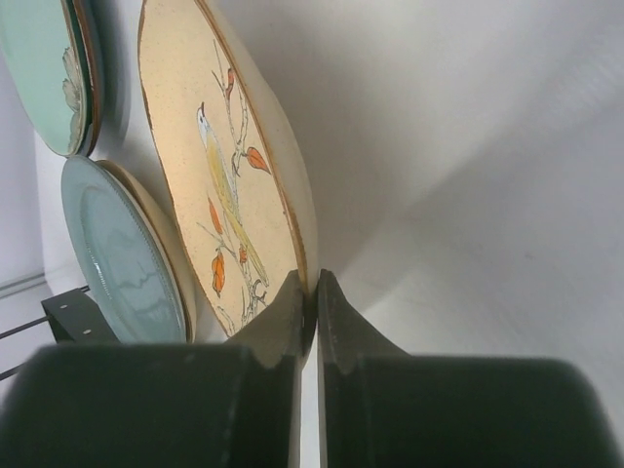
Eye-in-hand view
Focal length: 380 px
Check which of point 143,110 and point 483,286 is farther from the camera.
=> Point 143,110.
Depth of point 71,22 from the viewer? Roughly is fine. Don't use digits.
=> Ten inches.
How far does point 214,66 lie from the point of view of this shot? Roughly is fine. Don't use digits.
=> Six inches.
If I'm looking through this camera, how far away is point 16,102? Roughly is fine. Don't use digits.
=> Twenty inches.
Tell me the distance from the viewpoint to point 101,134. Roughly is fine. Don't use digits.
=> Fourteen inches.
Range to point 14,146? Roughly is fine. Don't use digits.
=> Twenty-two inches.
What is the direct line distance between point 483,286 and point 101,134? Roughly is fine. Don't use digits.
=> Fourteen inches.
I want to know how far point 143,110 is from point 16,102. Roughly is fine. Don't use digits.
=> Fourteen inches.
